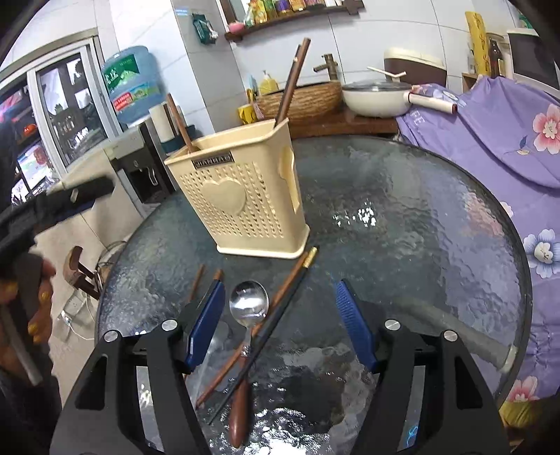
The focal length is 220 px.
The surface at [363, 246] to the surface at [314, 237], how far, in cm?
Roughly 6.9 centimetres in a straight line.

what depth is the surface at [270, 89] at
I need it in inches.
Close to 40.3 inches.

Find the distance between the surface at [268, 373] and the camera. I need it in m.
Close to 0.167 metres.

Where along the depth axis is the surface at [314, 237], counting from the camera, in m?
Roughly 0.294 metres.

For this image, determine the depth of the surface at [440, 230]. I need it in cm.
Somewhere near 23.5 centimetres.

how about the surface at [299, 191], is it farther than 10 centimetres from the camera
Yes.

